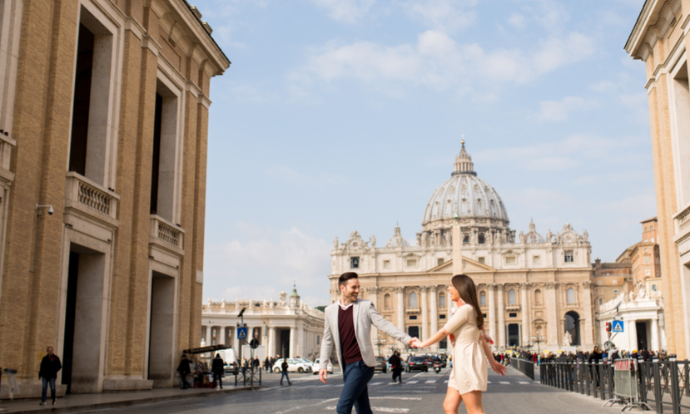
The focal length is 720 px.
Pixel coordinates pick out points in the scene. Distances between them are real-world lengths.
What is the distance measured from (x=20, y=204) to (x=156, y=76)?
8958mm

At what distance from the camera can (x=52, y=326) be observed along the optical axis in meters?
16.6

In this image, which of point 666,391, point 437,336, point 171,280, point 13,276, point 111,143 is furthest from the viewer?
point 171,280

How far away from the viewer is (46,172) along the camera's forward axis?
1671 cm

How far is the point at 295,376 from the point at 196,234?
29.5m

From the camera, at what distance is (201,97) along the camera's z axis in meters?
27.6

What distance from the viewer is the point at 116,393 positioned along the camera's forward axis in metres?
18.9

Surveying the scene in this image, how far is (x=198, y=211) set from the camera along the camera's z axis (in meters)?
26.8

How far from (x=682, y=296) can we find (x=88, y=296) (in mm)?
17142

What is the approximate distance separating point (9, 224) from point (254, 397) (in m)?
8.71

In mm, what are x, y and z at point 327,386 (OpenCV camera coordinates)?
(-680, 6996, 27958)

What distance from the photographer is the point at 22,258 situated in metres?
15.6

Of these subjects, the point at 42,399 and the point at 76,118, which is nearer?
the point at 42,399

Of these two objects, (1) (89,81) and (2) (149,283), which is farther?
(1) (89,81)

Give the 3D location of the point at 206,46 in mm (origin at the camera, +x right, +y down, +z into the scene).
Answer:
(-5112, -5894, 26795)

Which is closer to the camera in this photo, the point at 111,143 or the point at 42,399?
the point at 42,399

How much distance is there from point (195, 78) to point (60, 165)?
10.6m

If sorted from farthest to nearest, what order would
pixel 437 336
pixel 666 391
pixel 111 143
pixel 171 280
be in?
pixel 171 280 > pixel 111 143 > pixel 666 391 > pixel 437 336

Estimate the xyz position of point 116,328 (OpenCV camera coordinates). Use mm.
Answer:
(-6265, 3343, 19820)

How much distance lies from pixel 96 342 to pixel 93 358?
42 cm

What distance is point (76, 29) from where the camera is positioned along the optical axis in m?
18.4

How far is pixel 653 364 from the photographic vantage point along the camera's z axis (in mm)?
12845

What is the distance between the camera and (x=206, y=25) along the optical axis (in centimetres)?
2695
